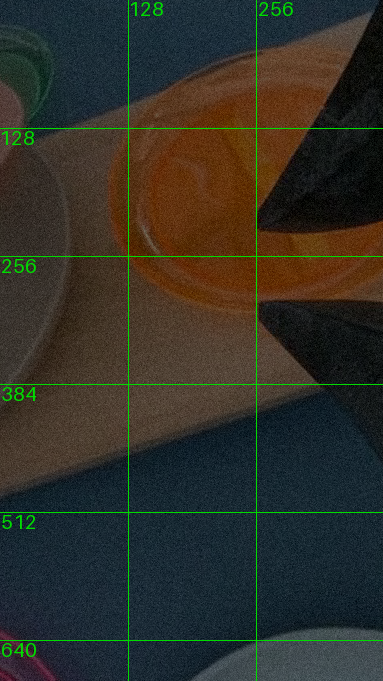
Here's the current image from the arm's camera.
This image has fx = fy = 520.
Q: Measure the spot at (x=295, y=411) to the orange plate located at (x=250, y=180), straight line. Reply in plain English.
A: Straight-line distance, the spot at (x=295, y=411) to the orange plate located at (x=250, y=180): 11.6 centimetres.
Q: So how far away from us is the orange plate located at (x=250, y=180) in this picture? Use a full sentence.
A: The orange plate located at (x=250, y=180) appears at a camera distance of 25.6 centimetres.
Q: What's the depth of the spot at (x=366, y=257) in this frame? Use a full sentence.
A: The z-distance from the camera to the spot at (x=366, y=257) is 22.5 centimetres.
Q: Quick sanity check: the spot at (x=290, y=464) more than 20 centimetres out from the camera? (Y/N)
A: Y.
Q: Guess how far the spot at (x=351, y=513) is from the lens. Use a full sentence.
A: The spot at (x=351, y=513) sits 22.7 centimetres from the camera.
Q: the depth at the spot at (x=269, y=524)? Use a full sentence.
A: Looking through the camera, the spot at (x=269, y=524) is about 23.3 centimetres away.
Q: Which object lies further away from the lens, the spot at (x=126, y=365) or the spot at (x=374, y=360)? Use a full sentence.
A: Depth comparison of the spot at (x=126, y=365) and the spot at (x=374, y=360): the farther is the spot at (x=126, y=365).
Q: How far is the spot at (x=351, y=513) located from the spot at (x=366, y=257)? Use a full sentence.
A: The straight-line distance between the spot at (x=351, y=513) and the spot at (x=366, y=257) is 11.1 centimetres.
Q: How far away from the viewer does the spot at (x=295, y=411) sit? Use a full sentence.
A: Seen from the camera, the spot at (x=295, y=411) lies at a depth of 24.8 centimetres.
